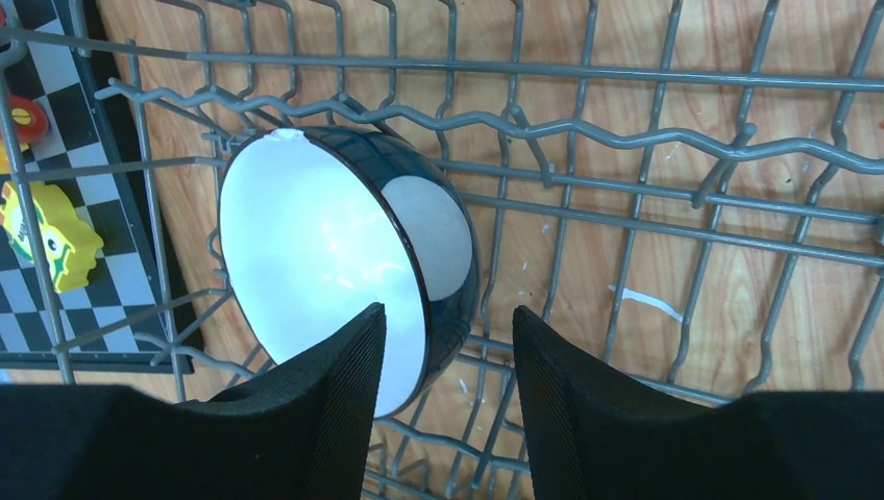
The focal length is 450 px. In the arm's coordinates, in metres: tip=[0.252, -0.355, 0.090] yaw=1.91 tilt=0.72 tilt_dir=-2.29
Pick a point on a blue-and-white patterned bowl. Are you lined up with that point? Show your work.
Blue-and-white patterned bowl: at (304, 249)
Where the gripper would land if it went straight down: (447, 310)
Offset right in the image ≈ -0.071 m
Offset up in the image ≈ 0.009 m
Image right, in the arm's axes = (cos(yaw), sin(yaw)) = (cos(1.91), sin(1.91)) = (-0.333, 0.943)
Image up, in the arm's axes = (-sin(yaw), cos(yaw)) = (-0.943, -0.333)
Move = offset right × image right + offset up × image up = -0.071 × (-0.333, 0.943) + 0.009 × (-0.943, -0.333) = (0.015, -0.070) m
Goal = tip + move = (0.252, -0.355) + (0.015, -0.070) = (0.267, -0.425) m
Length of the move = √(0.015² + (-0.070)²) = 0.072 m
Lined up (within 0.02 m)? 0.072 ≥ 0.02, so no
